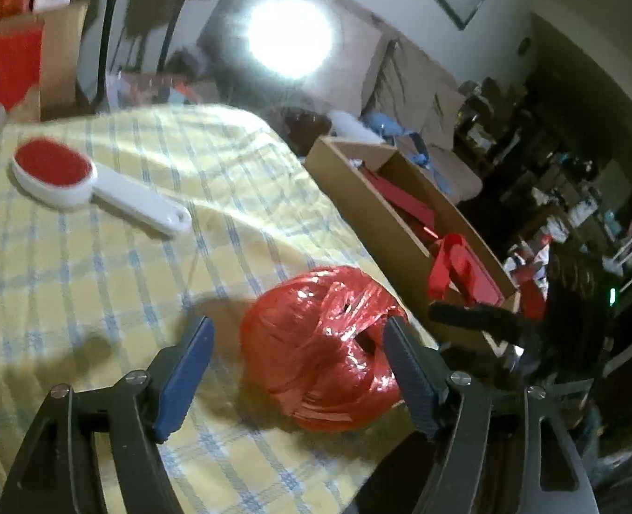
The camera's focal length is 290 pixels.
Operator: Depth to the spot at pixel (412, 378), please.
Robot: 8.3 centimetres
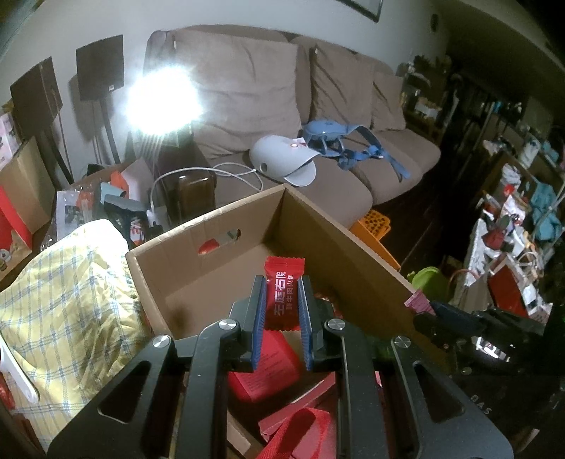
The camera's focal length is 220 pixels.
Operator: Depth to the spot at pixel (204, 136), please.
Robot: 66.5 centimetres
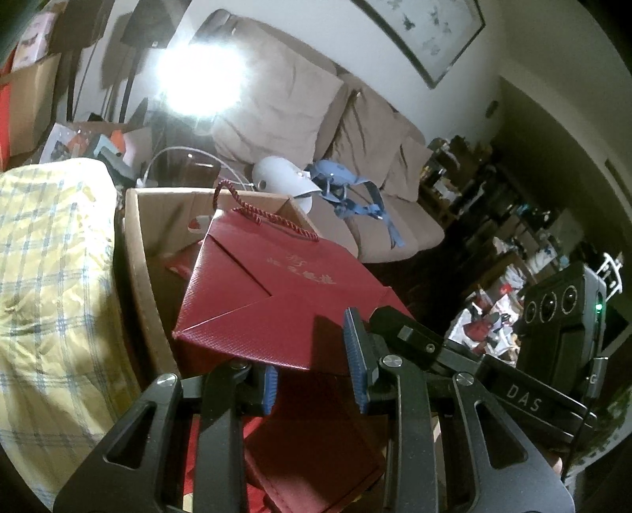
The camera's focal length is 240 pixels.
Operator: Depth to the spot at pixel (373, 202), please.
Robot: 110.7 centimetres
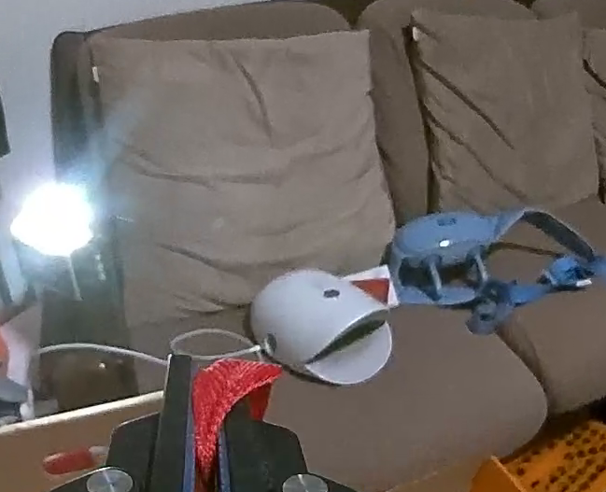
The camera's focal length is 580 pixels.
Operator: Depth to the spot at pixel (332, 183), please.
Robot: 110.8 centimetres
